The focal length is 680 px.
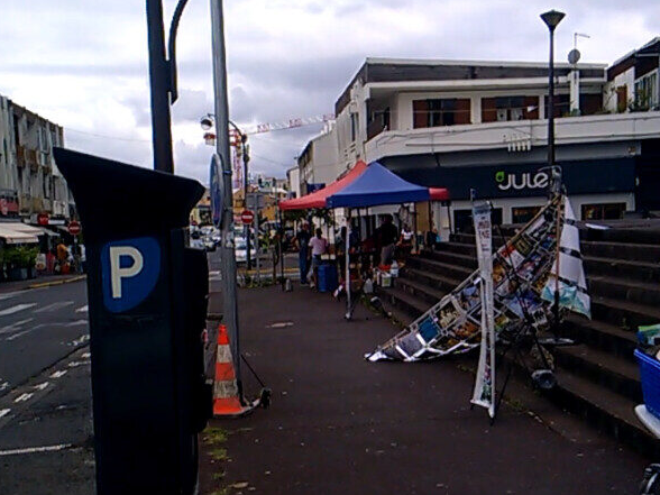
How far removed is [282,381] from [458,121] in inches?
970

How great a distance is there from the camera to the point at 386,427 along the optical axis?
6326mm

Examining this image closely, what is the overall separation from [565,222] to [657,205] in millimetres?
22316

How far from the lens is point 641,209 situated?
2626 centimetres

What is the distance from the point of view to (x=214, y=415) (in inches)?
271

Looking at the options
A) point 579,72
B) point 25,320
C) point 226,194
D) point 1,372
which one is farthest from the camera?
point 579,72

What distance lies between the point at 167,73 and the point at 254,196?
1650 centimetres

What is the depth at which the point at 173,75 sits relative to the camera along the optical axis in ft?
23.4

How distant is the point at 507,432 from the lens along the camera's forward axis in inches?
233

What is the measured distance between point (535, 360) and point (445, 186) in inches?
802

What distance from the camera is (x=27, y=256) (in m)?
34.4

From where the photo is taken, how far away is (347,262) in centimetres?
1399

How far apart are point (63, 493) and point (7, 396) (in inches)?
163

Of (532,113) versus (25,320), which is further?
(532,113)

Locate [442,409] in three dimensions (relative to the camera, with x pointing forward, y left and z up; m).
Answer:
(6.82, -1.12, -1.61)

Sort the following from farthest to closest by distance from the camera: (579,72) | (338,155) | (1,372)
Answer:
(338,155) → (579,72) → (1,372)

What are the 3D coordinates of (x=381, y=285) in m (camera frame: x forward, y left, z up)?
(16.47, -1.23, -0.92)

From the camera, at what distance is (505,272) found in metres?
7.48

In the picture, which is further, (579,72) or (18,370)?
(579,72)

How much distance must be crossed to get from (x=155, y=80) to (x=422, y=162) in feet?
72.1

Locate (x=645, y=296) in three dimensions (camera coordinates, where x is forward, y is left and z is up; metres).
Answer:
(7.09, -3.27, -0.51)

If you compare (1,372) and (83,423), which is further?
(1,372)

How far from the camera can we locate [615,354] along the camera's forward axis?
21.6 ft
